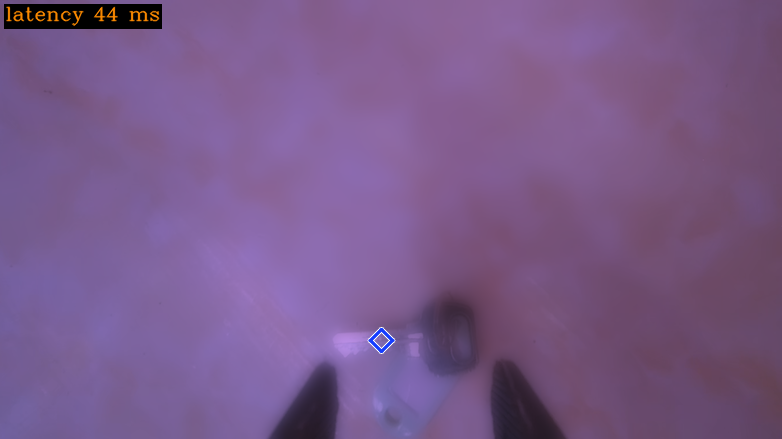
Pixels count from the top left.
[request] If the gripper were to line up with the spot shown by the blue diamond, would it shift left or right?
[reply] left
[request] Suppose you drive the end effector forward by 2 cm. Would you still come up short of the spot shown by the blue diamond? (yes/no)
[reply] Yes.
